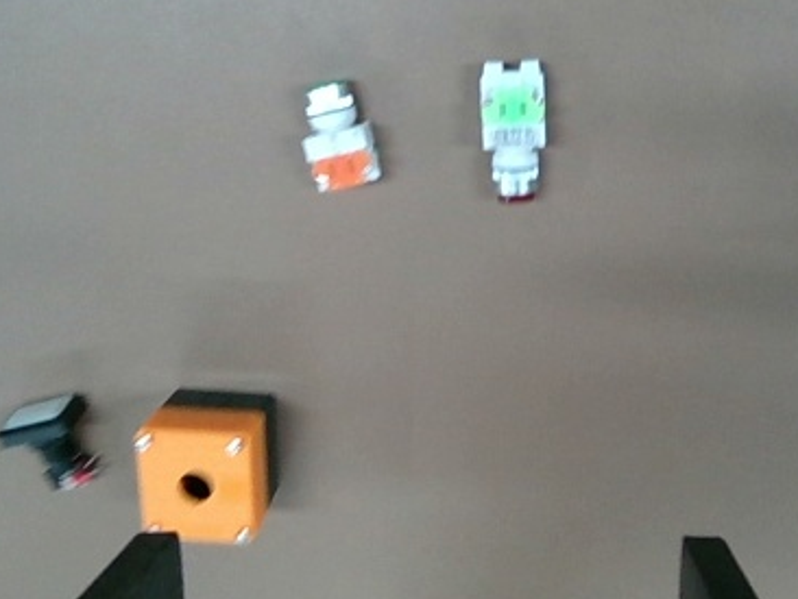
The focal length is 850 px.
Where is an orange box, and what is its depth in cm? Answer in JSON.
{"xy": [208, 462], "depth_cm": 52.5}
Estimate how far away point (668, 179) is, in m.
0.53
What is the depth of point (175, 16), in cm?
51.2
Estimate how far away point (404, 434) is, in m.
0.59
